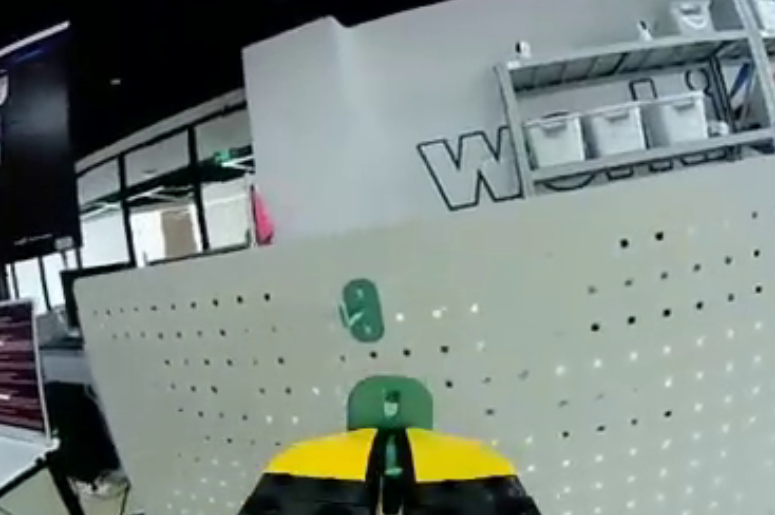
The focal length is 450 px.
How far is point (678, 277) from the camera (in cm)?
24.5
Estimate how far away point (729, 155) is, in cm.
206.9
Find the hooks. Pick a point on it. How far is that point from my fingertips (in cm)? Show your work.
Where the fingertips would meet: at (418, 403), depth ≈ 12.8 cm
Hooks: at (362, 311), depth ≈ 30.6 cm
Forward = object depth − fingertip depth = 30.6 − 12.8 = 17.8 cm
Right of the fingertips ≈ -2.5 cm
Down from the fingertips ≈ 0.7 cm
Straight-line distance = √(forward² + right² + down²) = √(17.8² + (-2.5)² + 0.7²) = 18.0 cm
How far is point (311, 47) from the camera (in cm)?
278.4
